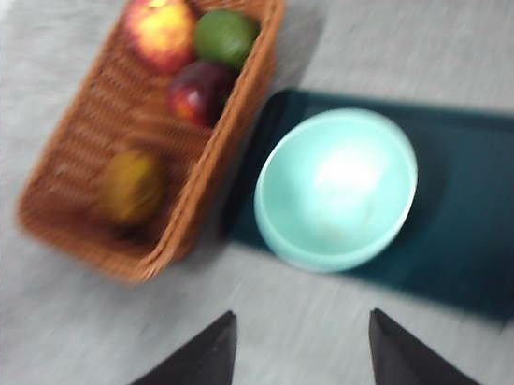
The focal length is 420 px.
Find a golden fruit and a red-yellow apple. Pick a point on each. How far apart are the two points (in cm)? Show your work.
Golden fruit: at (133, 187), depth: about 37.9 cm
Red-yellow apple: at (161, 31), depth: about 41.3 cm
Offset in the image plane: about 15.6 cm
Depth offset = 41.3 - 37.9 = 3.4 cm
Straight-line distance = sqrt(offset in the image plane^2 + depth offset^2) = sqrt(15.6^2 + 3.4^2) = 16.0 cm
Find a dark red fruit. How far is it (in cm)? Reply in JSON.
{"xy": [202, 93], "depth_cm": 37.9}
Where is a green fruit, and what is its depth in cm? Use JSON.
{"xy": [225, 35], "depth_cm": 39.2}
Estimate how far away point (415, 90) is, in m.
0.382
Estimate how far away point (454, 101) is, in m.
0.366
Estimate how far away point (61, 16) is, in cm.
60.2
